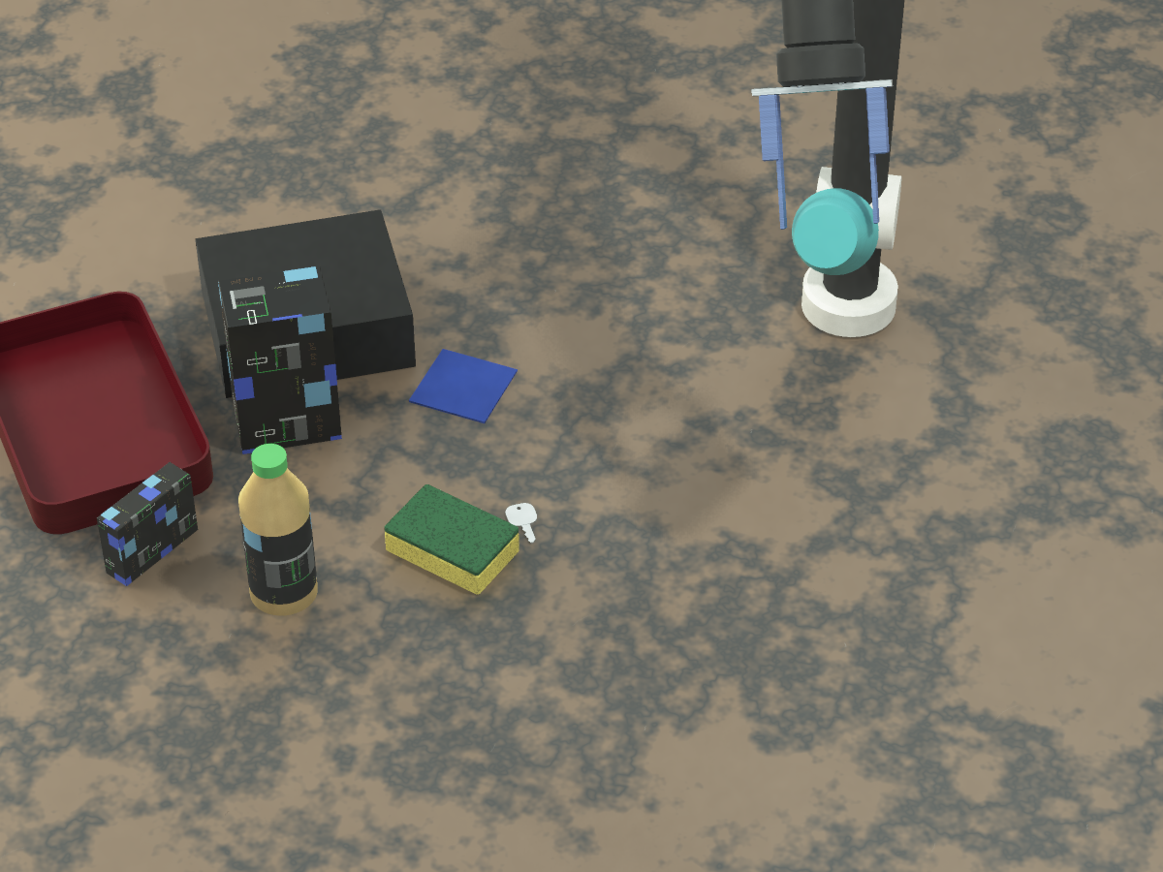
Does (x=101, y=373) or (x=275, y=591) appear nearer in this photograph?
(x=275, y=591)

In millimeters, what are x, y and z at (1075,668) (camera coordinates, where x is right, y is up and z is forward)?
(433, -203, 2477)

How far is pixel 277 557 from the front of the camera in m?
2.471

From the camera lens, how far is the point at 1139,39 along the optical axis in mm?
3138

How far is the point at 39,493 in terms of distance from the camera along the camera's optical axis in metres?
2.629

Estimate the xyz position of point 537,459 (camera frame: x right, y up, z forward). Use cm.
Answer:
(-4.2, -2.2, 266.5)

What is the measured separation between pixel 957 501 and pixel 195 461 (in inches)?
28.10

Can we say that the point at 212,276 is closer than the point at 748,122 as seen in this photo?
Yes

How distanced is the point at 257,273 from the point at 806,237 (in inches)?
26.55

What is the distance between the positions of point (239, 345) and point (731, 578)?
0.495 meters

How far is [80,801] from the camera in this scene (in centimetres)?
237.3

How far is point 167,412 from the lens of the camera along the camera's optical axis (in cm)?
270.7

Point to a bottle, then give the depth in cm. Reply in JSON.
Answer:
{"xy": [277, 535], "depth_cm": 245.1}

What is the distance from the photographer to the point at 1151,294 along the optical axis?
2.832 metres

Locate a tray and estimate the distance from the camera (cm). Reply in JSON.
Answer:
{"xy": [92, 409], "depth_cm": 271.1}

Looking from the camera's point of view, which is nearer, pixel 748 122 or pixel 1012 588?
pixel 1012 588

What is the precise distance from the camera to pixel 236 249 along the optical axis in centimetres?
277.6

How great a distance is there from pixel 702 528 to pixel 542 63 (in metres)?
0.726

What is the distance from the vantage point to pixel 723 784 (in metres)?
2.385
